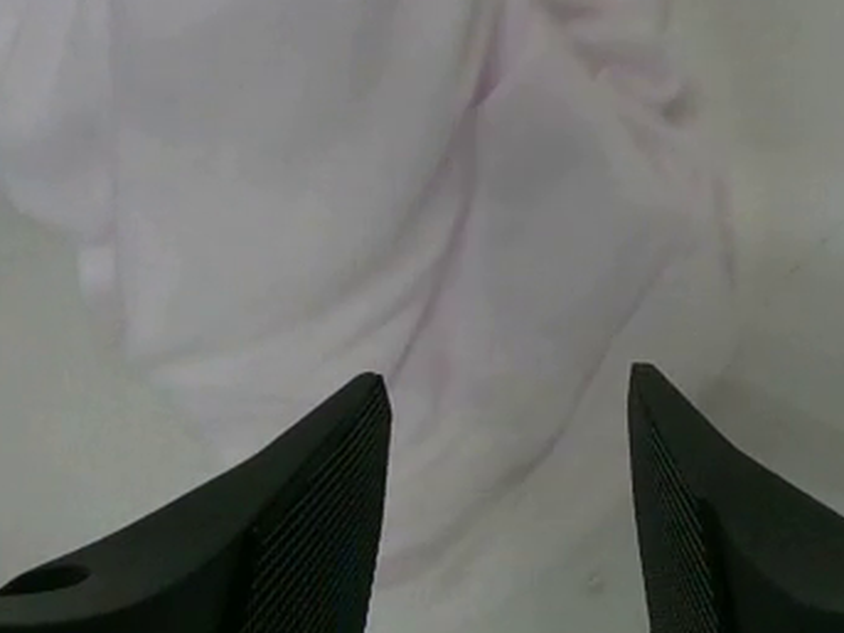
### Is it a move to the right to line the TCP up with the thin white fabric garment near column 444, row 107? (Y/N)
N.

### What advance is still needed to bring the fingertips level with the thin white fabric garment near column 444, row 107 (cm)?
6.7

